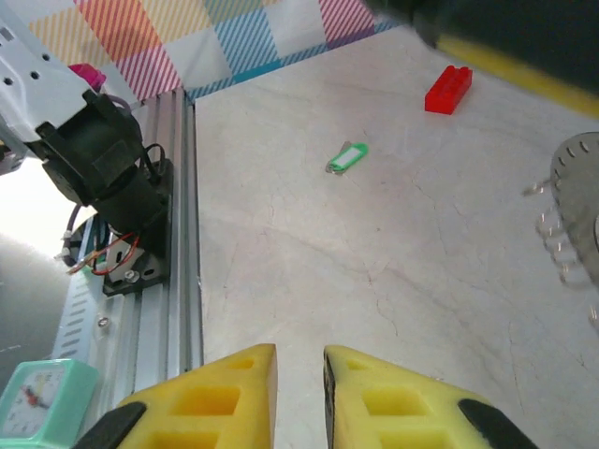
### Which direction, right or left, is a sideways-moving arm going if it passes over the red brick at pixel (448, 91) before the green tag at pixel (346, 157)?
Left.

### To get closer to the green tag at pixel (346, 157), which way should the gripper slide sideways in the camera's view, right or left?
Right.

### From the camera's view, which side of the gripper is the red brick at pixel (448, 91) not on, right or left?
Left.

